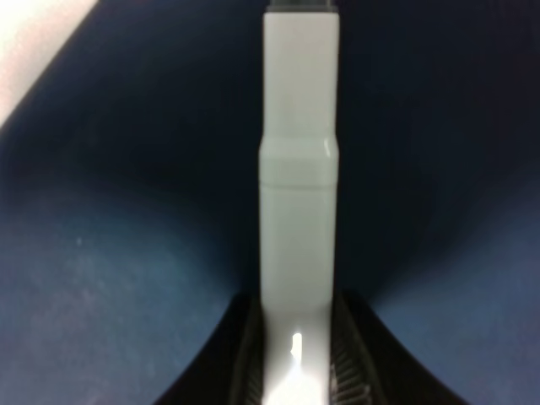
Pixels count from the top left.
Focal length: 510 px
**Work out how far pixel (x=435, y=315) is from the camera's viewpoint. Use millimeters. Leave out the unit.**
129

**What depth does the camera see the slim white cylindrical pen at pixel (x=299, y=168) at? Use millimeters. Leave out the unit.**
100

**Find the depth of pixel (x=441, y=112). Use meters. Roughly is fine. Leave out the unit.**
0.11

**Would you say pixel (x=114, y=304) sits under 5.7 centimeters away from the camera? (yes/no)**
no

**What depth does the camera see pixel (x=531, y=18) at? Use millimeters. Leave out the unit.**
108

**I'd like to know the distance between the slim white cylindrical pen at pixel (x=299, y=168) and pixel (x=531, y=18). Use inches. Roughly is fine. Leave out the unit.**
2

